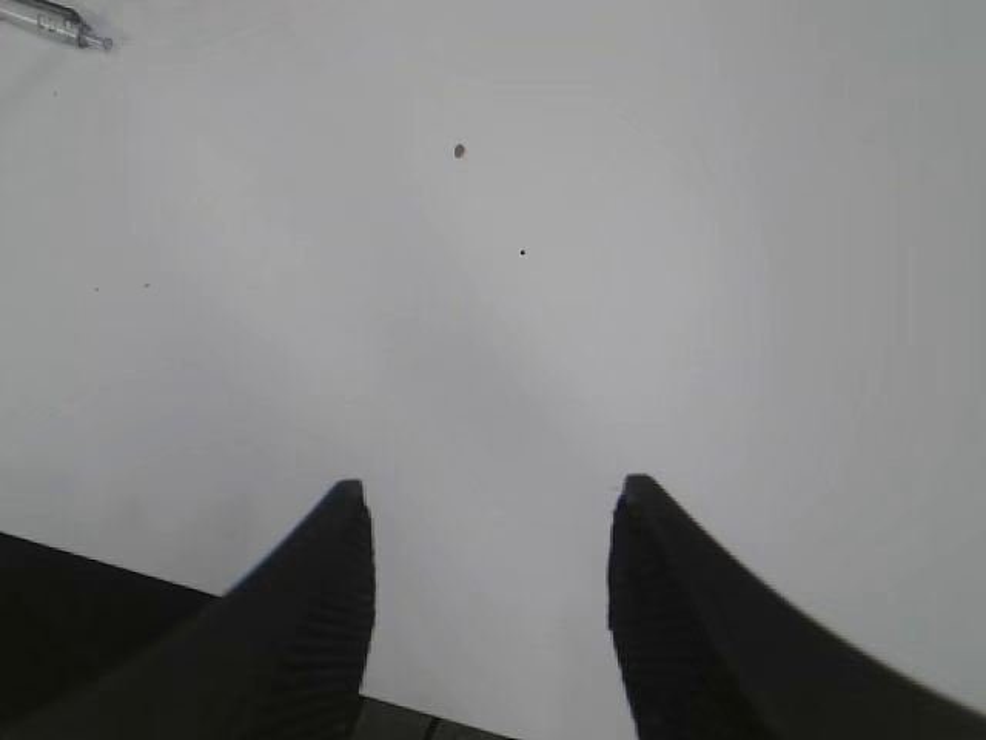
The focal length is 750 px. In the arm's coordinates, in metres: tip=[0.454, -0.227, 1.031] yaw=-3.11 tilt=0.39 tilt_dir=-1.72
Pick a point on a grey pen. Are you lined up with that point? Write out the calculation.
Grey pen: pixel (73, 26)
Spot straight below the gripper: (440, 372)
Offset right in the image ≈ -0.166 m
Offset up in the image ≈ 0.159 m
Image right, in the arm's axes = (cos(yaw), sin(yaw)) = (cos(-3.11), sin(-3.11)) = (-1.000, -0.032)
Image up, in the arm's axes = (-sin(yaw), cos(yaw)) = (0.032, -1.000)
Move = offset right * image right + offset up * image up = -0.166 * (-1.000, -0.032) + 0.159 * (0.032, -1.000) = (0.171, -0.154) m
New position = tip + move = (0.454, -0.227) + (0.171, -0.154) = (0.625, -0.381) m
Length of the move = sqrt(0.171^2 + (-0.154)^2) = 0.230 m
Lined up (within 0.02 m)? 0.230 >= 0.02, so no
